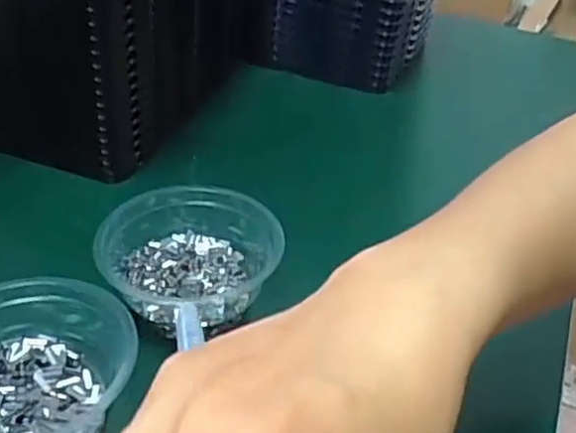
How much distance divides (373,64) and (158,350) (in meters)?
0.408

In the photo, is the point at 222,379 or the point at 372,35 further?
the point at 372,35

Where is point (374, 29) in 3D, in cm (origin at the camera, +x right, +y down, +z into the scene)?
(8.6, -18.6, 67.1)

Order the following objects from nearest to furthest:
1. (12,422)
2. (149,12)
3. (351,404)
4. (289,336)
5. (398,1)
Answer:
(351,404) → (289,336) → (12,422) → (149,12) → (398,1)

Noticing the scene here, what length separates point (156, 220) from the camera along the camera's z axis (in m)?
0.456

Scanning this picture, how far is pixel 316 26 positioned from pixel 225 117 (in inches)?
5.19

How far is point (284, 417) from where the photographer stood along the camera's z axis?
0.517 ft

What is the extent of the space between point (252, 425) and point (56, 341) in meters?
0.259

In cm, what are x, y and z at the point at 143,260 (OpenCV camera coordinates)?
(-9.4, 2.9, 43.8)

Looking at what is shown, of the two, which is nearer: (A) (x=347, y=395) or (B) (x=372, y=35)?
(A) (x=347, y=395)

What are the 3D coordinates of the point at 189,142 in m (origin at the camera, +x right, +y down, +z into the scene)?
(-0.101, -0.076, 0.695)

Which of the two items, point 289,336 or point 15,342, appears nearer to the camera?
point 289,336

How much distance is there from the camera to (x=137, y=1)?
49.4 cm

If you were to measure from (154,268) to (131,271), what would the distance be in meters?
0.015

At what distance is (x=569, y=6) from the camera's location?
164.0 centimetres

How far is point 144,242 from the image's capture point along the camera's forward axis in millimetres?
456

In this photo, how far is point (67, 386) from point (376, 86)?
1.520 ft

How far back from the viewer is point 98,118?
51.0cm

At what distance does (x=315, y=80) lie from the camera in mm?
719

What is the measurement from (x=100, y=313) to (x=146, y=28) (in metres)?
0.247

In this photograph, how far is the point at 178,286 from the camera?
0.425m

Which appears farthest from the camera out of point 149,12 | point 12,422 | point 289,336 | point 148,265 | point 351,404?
point 149,12

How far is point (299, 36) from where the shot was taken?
69.5 centimetres
